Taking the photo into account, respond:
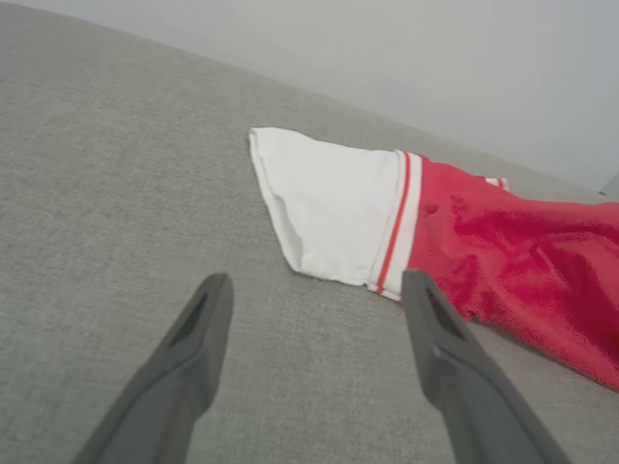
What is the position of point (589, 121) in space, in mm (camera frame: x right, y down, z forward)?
(430, -170, 626)

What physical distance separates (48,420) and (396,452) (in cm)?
14.4

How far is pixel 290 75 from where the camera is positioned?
59.2 centimetres

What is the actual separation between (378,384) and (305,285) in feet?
0.208

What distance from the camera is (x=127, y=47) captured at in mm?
372

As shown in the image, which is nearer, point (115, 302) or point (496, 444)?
point (496, 444)

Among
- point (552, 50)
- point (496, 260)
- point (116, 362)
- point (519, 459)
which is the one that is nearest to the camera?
point (519, 459)

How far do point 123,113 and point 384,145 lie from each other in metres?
0.209

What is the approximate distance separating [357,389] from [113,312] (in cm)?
11.9

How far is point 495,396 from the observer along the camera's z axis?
0.254 feet

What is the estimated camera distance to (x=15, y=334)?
7.09 inches

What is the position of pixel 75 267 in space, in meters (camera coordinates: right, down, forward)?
(-0.112, 0.017, 0.206)

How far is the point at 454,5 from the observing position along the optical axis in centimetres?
52.1

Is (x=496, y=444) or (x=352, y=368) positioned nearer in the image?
(x=496, y=444)

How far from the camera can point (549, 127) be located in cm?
63.5

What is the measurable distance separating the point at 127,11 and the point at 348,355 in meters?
0.541

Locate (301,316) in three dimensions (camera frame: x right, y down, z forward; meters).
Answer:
(-0.004, 0.043, 0.222)

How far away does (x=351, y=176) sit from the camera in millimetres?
311

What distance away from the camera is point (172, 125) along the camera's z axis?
0.302 m

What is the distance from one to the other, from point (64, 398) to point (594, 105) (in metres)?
0.726

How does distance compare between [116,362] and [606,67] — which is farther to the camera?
[606,67]

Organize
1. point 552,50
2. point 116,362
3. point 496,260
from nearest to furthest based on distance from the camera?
point 116,362 → point 496,260 → point 552,50

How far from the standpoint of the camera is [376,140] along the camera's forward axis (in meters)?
0.370
